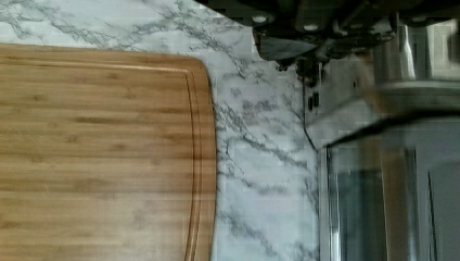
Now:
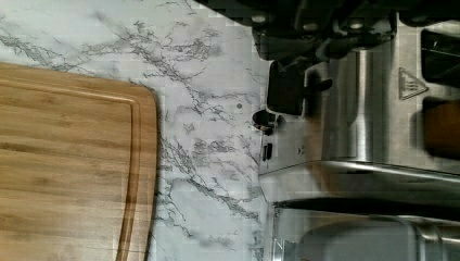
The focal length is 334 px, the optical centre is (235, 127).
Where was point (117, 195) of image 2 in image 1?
[185, 153]
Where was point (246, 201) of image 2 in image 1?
[294, 152]
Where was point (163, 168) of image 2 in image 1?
[218, 129]
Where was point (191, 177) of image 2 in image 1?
[243, 135]
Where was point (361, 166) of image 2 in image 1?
[412, 84]
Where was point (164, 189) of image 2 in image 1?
[221, 148]
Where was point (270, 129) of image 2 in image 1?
[314, 82]
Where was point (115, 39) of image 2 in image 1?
[160, 18]
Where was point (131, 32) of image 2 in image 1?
[173, 10]
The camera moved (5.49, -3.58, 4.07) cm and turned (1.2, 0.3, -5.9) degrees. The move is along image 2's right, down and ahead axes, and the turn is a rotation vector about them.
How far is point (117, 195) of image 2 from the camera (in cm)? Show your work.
In image 1: (185, 153)
Lens distortion: small
Without the rotation = (185, 153) rotated by (-1.2, -0.3, 5.9) degrees = (180, 155)
Shift in x = 180 − 117 = 63 px
Pixels from centre = 180 − 235 = -55 px
Depth = (focal length × move right − pixels from centre × move ahead) / shift = (334 × 5.49 − (-55) × 4.07) / 63 = (1833.66 − (-223.85)) / 63 = 2057.51 / 63 = 32.7 cm
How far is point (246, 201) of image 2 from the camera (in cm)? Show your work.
In image 1: (294, 152)
Lens distortion: small
Without the rotation = (294, 152) rotated by (-1.2, -0.3, 5.9) degrees = (289, 165)
Shift in x = 289 − 246 = 43 px
Pixels from centre = 289 − 235 = 54 px
Depth = (focal length × move right − pixels from centre × move ahead) / shift = (334 × 5.49 − 54 × 4.07) / 43 = (1833.66 − 219.78) / 43 = 1613.88 / 43 = 37.5 cm
